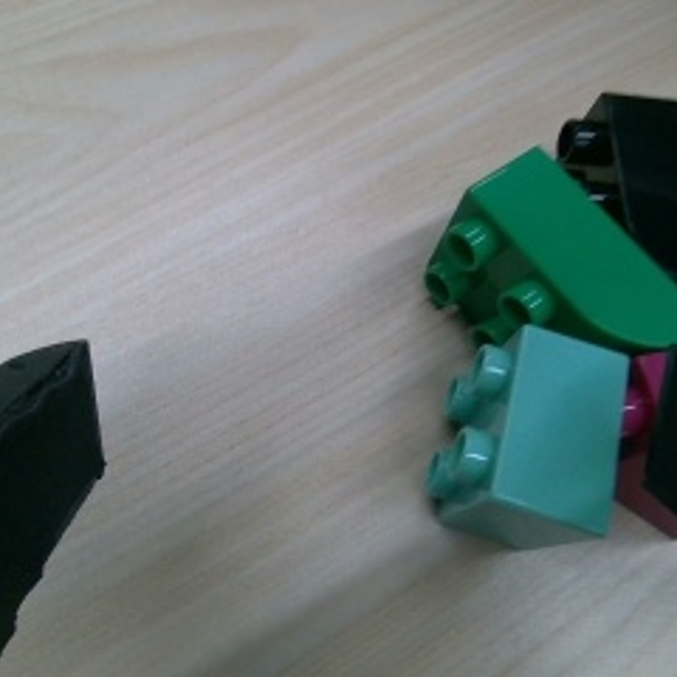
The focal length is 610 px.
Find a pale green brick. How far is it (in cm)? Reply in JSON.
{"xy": [540, 435], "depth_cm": 9.8}
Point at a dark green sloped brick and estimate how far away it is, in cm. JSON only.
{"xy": [551, 260], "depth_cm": 11.1}
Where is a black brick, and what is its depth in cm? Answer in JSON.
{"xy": [653, 170], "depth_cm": 12.2}
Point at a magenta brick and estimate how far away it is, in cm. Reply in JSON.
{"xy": [647, 410], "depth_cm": 10.6}
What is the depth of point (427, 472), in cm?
12.6
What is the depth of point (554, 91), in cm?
17.0
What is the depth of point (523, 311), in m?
0.12
